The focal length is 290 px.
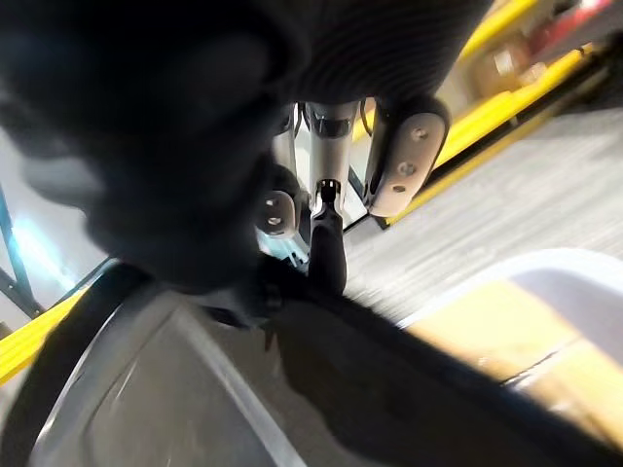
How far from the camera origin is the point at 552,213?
0.927 meters

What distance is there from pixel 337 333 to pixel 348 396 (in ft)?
0.052

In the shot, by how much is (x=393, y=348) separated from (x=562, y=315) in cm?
10.7

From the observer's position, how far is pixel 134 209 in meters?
0.051

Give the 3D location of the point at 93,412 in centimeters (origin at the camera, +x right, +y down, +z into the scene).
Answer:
(-7.0, 5.7, 10.0)

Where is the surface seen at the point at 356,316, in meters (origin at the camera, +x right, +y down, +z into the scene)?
(0.014, 0.019, 0.077)

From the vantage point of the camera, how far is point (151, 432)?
3.85 inches

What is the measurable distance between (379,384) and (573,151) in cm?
155.9

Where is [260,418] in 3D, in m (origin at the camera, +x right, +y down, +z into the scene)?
(-0.012, 0.052, 0.088)

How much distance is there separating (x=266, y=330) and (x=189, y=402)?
0.039 meters

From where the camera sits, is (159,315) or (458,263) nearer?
(159,315)

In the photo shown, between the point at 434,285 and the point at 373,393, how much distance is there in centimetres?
104.4

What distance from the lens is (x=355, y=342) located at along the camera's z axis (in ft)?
0.242

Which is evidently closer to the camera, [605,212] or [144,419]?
[144,419]

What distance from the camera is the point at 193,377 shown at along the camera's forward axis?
0.096 meters

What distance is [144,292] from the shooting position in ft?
0.311

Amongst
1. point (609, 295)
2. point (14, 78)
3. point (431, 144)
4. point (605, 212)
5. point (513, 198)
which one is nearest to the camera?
point (14, 78)

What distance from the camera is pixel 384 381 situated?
7.0cm

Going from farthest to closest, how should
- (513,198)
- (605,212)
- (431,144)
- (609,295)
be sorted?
(513,198) → (605,212) → (609,295) → (431,144)

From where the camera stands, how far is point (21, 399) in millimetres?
98

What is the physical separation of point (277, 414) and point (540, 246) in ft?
3.386

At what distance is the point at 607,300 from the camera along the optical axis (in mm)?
165

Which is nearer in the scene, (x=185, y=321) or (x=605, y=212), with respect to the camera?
(x=185, y=321)
